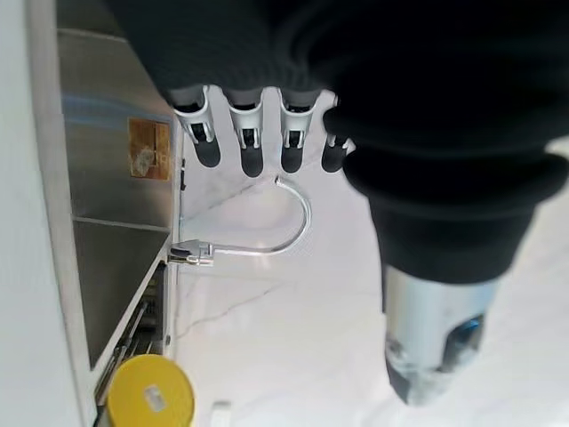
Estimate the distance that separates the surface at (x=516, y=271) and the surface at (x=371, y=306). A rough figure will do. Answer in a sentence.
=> The estimated distance from the surface at (x=371, y=306) to the surface at (x=516, y=271) is 48 cm.
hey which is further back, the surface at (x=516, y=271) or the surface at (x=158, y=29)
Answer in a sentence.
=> Ranking the surface at (x=516, y=271) and the surface at (x=158, y=29) by depth, the farther comes out as the surface at (x=516, y=271).
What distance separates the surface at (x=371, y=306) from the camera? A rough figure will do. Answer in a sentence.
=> The camera is separated from the surface at (x=371, y=306) by 90 cm.
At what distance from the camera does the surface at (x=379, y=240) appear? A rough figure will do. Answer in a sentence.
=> The surface at (x=379, y=240) appears at a camera distance of 7 cm.
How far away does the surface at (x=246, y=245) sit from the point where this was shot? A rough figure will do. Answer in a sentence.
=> Measured from the camera, the surface at (x=246, y=245) is 76 cm away.
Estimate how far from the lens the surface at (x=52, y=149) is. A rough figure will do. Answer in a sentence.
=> The distance between the camera and the surface at (x=52, y=149) comes out to 19 cm.
